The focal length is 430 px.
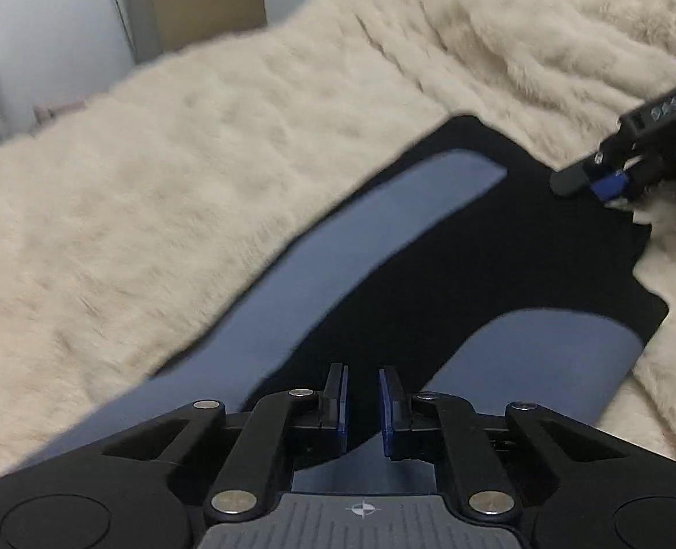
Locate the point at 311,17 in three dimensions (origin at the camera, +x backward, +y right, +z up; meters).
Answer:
(-0.655, -0.051, 0.443)

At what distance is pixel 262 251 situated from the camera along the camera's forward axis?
10.77 inches

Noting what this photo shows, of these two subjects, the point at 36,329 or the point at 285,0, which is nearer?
the point at 36,329

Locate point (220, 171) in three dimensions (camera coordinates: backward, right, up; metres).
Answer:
(-0.354, -0.101, 0.088)

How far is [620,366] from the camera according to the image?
169mm

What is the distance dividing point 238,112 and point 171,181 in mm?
128

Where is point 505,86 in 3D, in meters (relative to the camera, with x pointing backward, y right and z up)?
(-0.423, 0.183, 0.208)

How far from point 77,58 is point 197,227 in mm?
1448

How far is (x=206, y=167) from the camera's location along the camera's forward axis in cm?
36.0

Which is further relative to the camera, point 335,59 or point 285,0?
point 285,0

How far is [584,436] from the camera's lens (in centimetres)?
7.9

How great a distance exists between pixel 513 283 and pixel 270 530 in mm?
194

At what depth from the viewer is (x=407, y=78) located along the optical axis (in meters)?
0.469

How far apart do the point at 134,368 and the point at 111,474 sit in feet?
0.536

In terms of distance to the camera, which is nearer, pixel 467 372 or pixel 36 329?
pixel 467 372

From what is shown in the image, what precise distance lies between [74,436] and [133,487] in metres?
0.139

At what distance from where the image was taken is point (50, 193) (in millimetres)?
382

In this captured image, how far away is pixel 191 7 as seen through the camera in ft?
3.524

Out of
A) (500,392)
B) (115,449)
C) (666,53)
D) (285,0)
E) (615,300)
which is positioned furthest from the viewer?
(285,0)

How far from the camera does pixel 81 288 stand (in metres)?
0.260

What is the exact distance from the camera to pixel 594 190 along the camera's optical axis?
0.827ft

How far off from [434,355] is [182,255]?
0.178 m

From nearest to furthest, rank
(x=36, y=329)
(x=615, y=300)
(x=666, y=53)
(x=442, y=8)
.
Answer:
1. (x=615, y=300)
2. (x=36, y=329)
3. (x=666, y=53)
4. (x=442, y=8)
